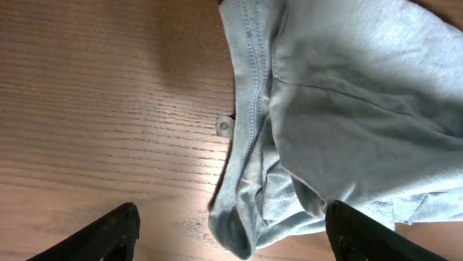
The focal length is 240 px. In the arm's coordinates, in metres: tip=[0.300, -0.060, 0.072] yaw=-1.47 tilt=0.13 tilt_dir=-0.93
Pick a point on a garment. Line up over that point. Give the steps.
Garment: at (348, 65)
Going straight down, the gripper lands at: (219, 132)
Error right in the picture ≈ 0.086 m
Error up in the picture ≈ 0.049 m
Picture right, in the arm's axes = (cos(yaw), sin(yaw)) = (cos(-1.47), sin(-1.47)) = (0.101, -0.995)
Picture up, in the arm's axes = (-sin(yaw), cos(yaw)) = (0.995, 0.101)
Move = error right * picture right + error up * picture up = 0.086 * (0.101, -0.995) + 0.049 * (0.995, 0.101) = (0.057, -0.081) m
New position = tip + move = (0.300, -0.060) + (0.057, -0.081) = (0.357, -0.141) m
Length of the move = sqrt(0.057^2 + (-0.081)^2) = 0.099 m
Lined up before moving (within 0.02 m)? 0.099 >= 0.02, so no
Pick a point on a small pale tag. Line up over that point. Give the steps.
Small pale tag: at (226, 122)
Going straight down, the gripper lands at: (219, 132)
Error right in the picture ≈ 0.005 m
Error up in the picture ≈ 0.008 m
Picture right, in the arm's axes = (cos(yaw), sin(yaw)) = (cos(-1.47), sin(-1.47)) = (0.101, -0.995)
Picture up, in the arm's axes = (-sin(yaw), cos(yaw)) = (0.995, 0.101)
Move = error right * picture right + error up * picture up = 0.005 * (0.101, -0.995) + 0.008 * (0.995, 0.101) = (0.008, -0.004) m
New position = tip + move = (0.300, -0.060) + (0.008, -0.004) = (0.308, -0.064) m
Length of the move = sqrt(0.008^2 + (-0.004)^2) = 0.009 m
Lined up before moving (within 0.02 m)? 0.009 < 0.02, so yes
